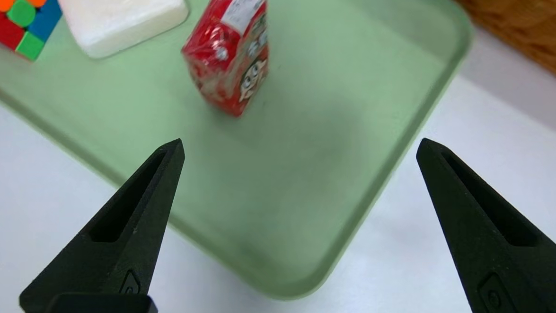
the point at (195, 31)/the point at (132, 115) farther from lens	point at (132, 115)
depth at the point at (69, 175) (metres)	0.232
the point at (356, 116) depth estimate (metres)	0.242
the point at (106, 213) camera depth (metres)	0.080
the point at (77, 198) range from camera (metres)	0.229
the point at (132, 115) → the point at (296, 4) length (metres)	0.161
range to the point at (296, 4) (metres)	0.256
